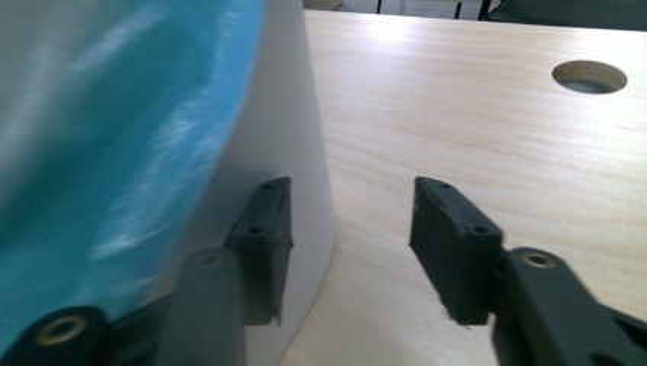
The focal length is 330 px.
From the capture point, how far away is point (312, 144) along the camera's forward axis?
154 millimetres

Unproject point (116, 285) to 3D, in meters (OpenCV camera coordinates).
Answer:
(-0.050, 0.025, 0.080)

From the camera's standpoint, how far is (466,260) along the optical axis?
7.5 centimetres

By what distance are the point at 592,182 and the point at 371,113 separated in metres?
0.159

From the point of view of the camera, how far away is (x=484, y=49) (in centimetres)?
31.9

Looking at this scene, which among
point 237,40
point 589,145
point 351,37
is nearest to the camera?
point 237,40

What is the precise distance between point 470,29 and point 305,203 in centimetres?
30.4

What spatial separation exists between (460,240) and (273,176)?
65mm

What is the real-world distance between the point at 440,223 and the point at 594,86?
280mm

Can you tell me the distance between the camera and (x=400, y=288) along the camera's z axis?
0.178 m

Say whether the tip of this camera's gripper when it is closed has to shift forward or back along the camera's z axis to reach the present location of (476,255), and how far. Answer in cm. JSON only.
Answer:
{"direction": "back", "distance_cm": 3.8}

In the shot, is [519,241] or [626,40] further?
[626,40]

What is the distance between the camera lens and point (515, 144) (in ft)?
0.765

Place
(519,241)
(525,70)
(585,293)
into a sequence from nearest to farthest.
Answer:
(585,293), (519,241), (525,70)

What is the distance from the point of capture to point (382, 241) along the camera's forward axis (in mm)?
199

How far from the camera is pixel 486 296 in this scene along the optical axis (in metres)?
0.077

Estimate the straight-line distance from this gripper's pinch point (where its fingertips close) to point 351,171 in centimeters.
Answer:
13.0

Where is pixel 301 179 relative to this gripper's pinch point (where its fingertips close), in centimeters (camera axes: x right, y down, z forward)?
(-1.8, -0.8, 3.4)

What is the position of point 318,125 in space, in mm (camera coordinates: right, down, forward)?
(-2, -28, 163)

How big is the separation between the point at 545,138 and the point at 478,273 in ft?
0.671

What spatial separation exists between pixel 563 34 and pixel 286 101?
33.3cm

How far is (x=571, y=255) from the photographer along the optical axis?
17.5cm

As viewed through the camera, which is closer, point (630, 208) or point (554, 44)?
point (630, 208)

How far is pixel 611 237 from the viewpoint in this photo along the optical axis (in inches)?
7.00

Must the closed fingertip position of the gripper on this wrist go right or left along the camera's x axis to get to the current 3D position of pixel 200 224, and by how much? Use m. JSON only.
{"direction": "left", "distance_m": 0.042}

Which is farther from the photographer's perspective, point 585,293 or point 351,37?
point 351,37

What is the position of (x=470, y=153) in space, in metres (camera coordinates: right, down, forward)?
(0.105, -0.021, 0.234)
